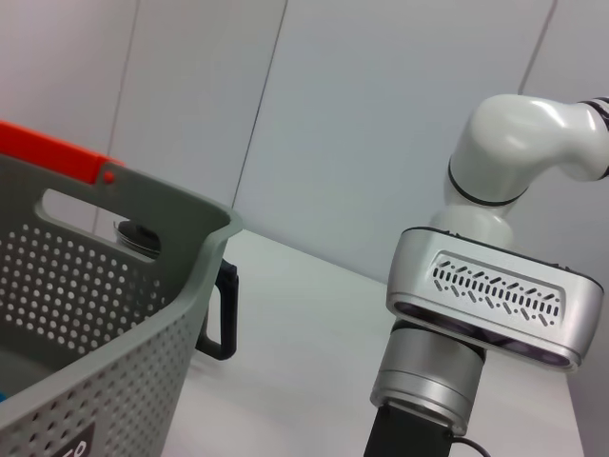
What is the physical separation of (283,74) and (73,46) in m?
0.452

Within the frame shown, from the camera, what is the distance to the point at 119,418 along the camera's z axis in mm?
311

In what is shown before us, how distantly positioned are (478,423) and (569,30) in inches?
21.39

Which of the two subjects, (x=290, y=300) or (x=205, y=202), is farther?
(x=290, y=300)

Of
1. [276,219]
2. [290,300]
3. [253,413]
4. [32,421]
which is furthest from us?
[276,219]

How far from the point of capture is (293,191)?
98.3 centimetres

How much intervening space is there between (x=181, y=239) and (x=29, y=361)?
0.179 metres

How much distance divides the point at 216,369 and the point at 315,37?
0.576m

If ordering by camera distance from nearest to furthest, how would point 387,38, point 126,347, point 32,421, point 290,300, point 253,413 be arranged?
1. point 32,421
2. point 126,347
3. point 253,413
4. point 290,300
5. point 387,38

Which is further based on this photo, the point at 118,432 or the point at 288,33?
the point at 288,33

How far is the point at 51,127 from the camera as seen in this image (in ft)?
1.818

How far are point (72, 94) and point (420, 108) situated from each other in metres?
0.520

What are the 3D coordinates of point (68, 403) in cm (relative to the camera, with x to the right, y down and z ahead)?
(-9.9, 7.4, 25.3)

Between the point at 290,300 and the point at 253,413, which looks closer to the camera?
the point at 253,413

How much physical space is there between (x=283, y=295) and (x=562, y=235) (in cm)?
42.0

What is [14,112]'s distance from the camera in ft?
1.667

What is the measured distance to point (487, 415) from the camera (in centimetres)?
63.8

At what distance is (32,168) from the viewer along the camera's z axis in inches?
17.78

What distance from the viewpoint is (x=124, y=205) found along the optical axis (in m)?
0.436

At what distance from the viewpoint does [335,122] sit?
0.936 metres

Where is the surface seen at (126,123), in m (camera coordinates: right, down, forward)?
(-0.194, -0.123, 0.659)

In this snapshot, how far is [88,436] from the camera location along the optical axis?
0.282m

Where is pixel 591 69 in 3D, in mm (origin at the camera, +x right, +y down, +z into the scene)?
(401, -224, 802)
